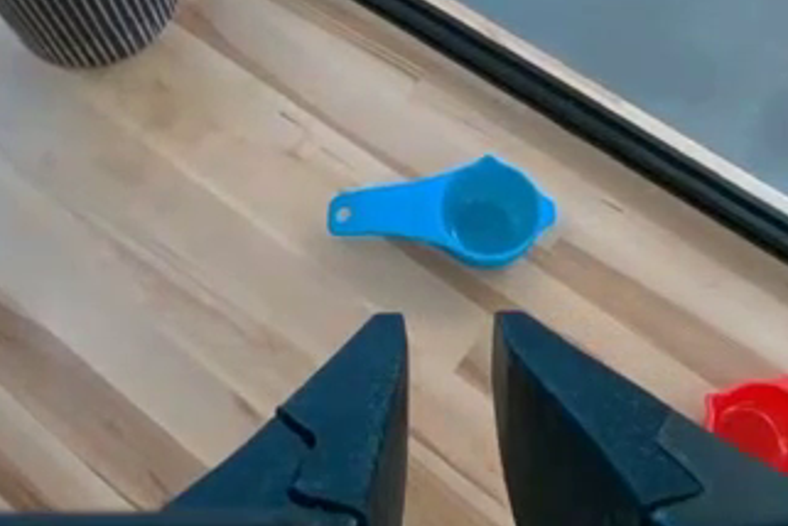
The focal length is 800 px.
If I want to set a napkin beside the light blue cup near <467, 217> on the side facing the magenta cup near <767, 426>, which side of the light blue cup near <467, 217> is that in the image, right or left?
Answer: right
A box must be placed so both the magenta cup near <767, 426> and the light blue cup near <467, 217> are to its left in the image. Which one should it sit just beside, the light blue cup near <467, 217> or the magenta cup near <767, 426>?
Answer: the magenta cup
